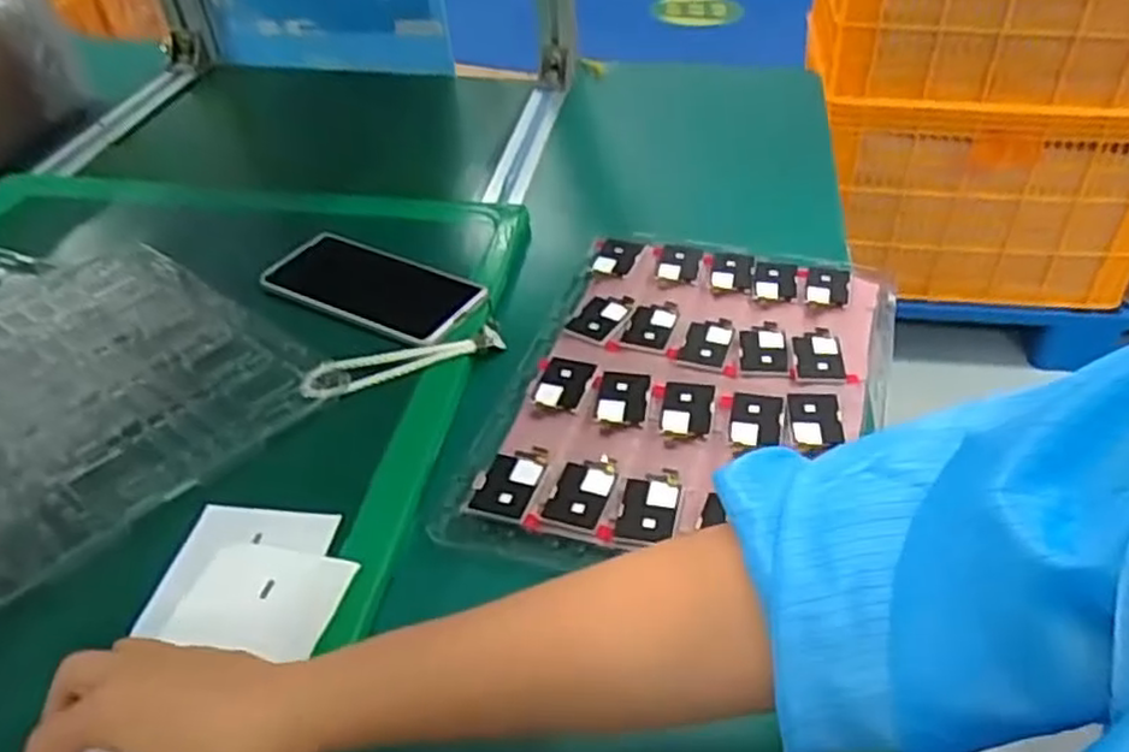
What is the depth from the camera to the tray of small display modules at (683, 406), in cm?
58.9
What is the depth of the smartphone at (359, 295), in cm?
63.5
